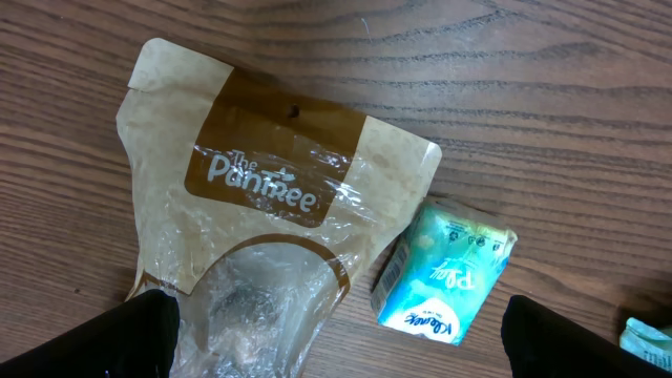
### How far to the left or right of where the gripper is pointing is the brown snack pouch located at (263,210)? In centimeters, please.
Left 3.6 centimeters

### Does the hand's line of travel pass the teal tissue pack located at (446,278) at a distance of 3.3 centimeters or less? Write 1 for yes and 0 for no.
0

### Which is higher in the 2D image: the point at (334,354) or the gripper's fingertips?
The gripper's fingertips

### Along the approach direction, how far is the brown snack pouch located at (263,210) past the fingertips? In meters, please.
~0.078 meters

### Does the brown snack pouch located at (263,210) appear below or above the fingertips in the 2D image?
Above

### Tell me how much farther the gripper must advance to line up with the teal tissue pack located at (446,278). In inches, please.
~2.7 inches

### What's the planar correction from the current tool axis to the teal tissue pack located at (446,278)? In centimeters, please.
Right 5.8 centimeters and down 4.8 centimeters

